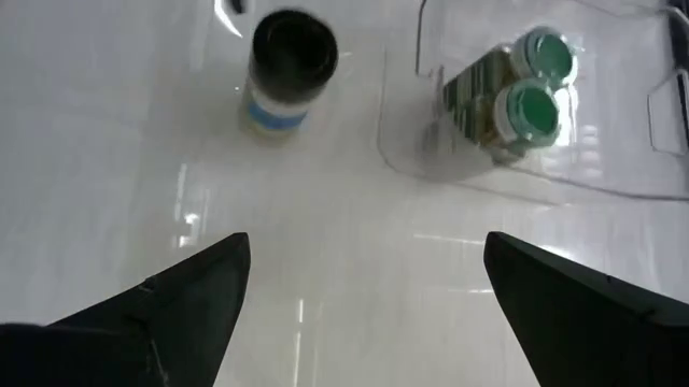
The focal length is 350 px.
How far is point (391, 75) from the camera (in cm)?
31.9
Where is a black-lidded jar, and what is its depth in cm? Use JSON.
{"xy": [293, 63], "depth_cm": 17.4}
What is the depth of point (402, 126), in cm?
31.4
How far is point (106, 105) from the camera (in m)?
0.238
